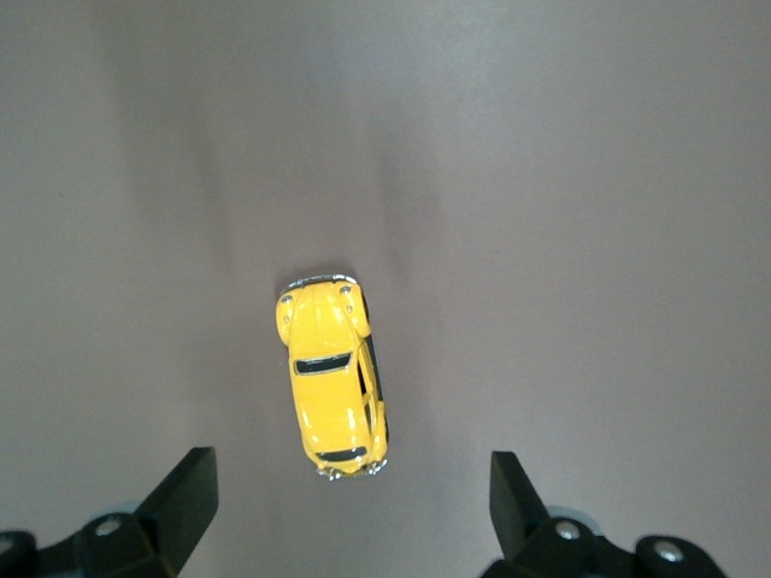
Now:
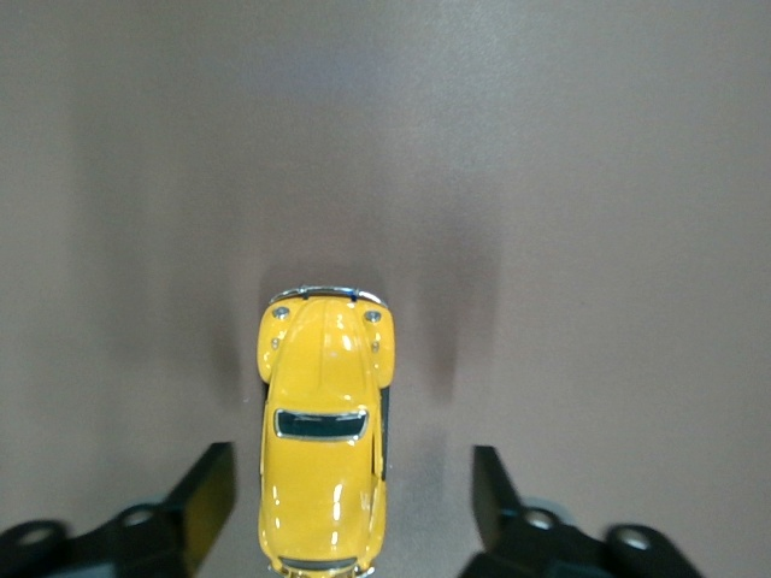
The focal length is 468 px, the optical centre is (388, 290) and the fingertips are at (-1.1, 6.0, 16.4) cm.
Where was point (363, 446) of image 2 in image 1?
[351, 371]
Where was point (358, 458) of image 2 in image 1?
[350, 380]
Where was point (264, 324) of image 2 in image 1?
[278, 309]
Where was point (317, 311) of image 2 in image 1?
[309, 294]
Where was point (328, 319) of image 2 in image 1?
[317, 298]
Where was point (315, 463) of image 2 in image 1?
[324, 387]
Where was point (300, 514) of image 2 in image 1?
[322, 421]
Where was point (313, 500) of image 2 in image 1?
[328, 411]
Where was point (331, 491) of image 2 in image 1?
[338, 404]
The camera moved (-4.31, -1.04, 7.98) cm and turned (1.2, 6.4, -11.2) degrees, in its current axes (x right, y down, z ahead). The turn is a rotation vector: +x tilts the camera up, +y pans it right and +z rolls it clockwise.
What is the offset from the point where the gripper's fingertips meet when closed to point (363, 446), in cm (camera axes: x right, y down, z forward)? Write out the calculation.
Match in image 1: (351, 371)
Lens distortion: small
Corrected for the turn = (351, 371) rotated by (-1.2, -6.4, 11.2) degrees = (281, 368)
Shift in x = 281 − 363 = -82 px
Pixels from centre = 281 − 388 = -107 px
Depth = (focal length × move right − pixels from centre × move ahead) ÷ shift = (468 × (-4.31) − (-107) × 7.98) ÷ (-82) = (-2017.08 − (-853.86)) ÷ (-82) = -1163.22 ÷ (-82) = 14.2 cm
Right of the camera = (x − centre x) × depth ÷ focal length = (363 − 388) × 14.2 ÷ 468 = -0.8 cm
Down from the camera = (y − centre y) × depth ÷ focal length = (446 − 290) × 14.2 ÷ 468 = 4.7 cm
From the fingertips = (right, down, depth) − fingertips = (-0.8, 4.7, 14.2) − (-1.1, 6.0, 16.4) = (0.3, -1.3, -2.2) cm
Between the fingers? maybe
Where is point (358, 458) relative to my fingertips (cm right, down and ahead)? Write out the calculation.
Match in image 1: (350, 380)
Lens distortion: small
Corrected for the turn = (350, 380) rotated by (-1.2, -6.4, 11.2) degrees = (278, 377)
Shift in y = 377 − 458 = -81 px
Pixels from centre = 377 − 290 = 87 px
Depth = (focal length × move down − pixels from centre × move ahead) ÷ shift = (468 × (-1.04) − 87 × 7.98) ÷ (-81) = (-486.72 − 694.26) ÷ (-81) = -1180.98 ÷ (-81) = 14.6 cm
Right of the camera = (x − centre x) × depth ÷ focal length = (358 − 388) × 14.6 ÷ 468 = -0.9 cm
Down from the camera = (y − centre y) × depth ÷ focal length = (458 − 290) × 14.6 ÷ 468 = 5.2 cm
From the fingertips = (right, down, depth) − fingertips = (-0.9, 5.2, 14.6) − (-1.1, 6.0, 16.4) = (0.2, -0.8, -1.8) cm
Between the fingers? yes
